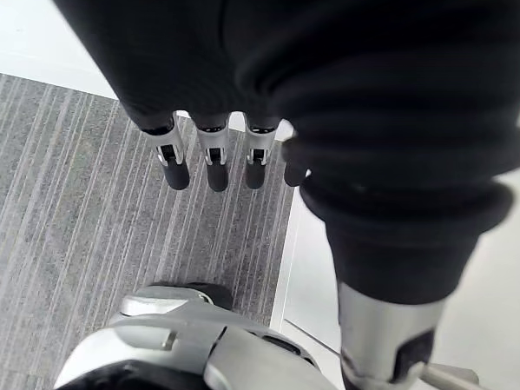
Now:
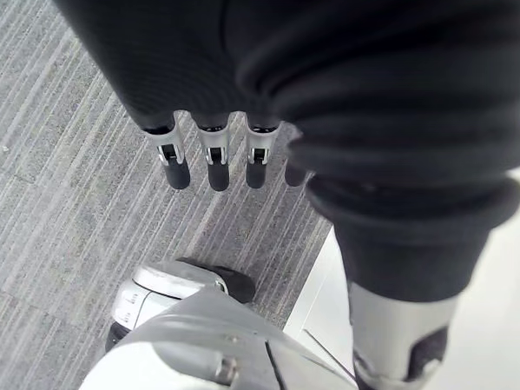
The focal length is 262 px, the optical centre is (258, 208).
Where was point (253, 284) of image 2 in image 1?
[229, 290]
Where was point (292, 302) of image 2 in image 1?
[270, 298]
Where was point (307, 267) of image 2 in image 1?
[277, 261]
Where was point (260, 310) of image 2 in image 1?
[242, 313]
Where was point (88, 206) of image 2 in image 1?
[48, 256]
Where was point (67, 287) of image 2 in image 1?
[42, 343]
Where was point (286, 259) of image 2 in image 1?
[254, 258]
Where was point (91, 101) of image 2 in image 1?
[30, 156]
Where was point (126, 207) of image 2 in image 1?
[85, 248]
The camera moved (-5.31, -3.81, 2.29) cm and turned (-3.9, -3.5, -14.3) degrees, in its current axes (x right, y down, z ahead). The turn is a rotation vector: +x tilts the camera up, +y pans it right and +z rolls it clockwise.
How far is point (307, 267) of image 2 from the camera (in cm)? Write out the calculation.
Same point in image 1: (277, 261)
Lens distortion: small
Without the rotation = (277, 261) rotated by (3.9, 3.5, 14.3) degrees = (281, 248)
Shift in x = 281 - 307 = -26 px
Pixels from centre = 281 - 258 = 23 px
Depth = (focal length * move right - pixels from centre * move ahead) / shift = (262 * (-5.31) - 23 * 2.29) / (-26) = (-1391.22 - 52.67) / (-26) = -1443.89 / (-26) = 55.5 cm
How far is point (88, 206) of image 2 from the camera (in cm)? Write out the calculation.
Same point in image 1: (48, 256)
Lens distortion: small
Without the rotation = (48, 256) rotated by (3.9, 3.5, 14.3) degrees = (71, 188)
Shift in y = 188 - 206 = -18 px
Pixels from centre = 188 - 208 = -20 px
Depth = (focal length * move down - pixels from centre * move ahead) / shift = (262 * (-3.81) - (-20) * 2.29) / (-18) = (-998.22 - (-45.8)) / (-18) = -952.42 / (-18) = 52.9 cm
